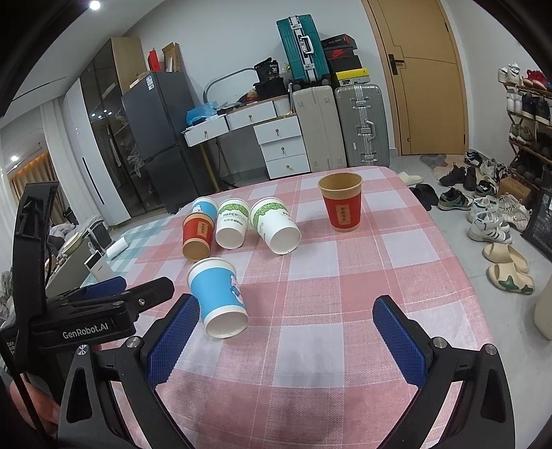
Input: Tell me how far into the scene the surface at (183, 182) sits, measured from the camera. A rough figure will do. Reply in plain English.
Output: The z-distance from the camera to the surface at (183, 182) is 1.84m.
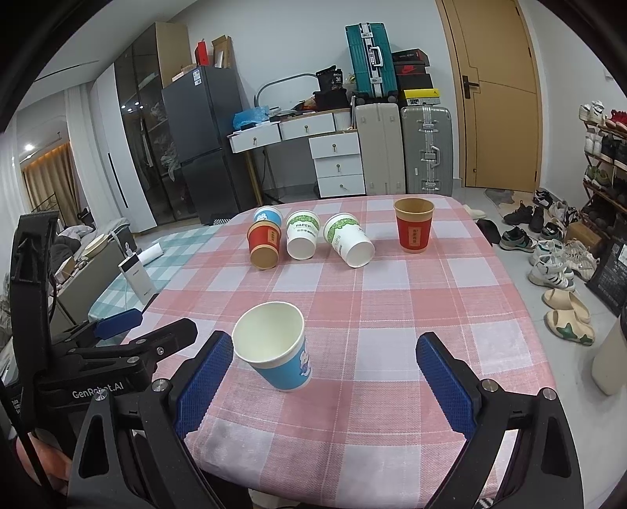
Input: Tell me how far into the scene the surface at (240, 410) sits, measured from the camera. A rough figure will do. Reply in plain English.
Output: The z-distance from the camera to the surface at (240, 410) is 0.23m.
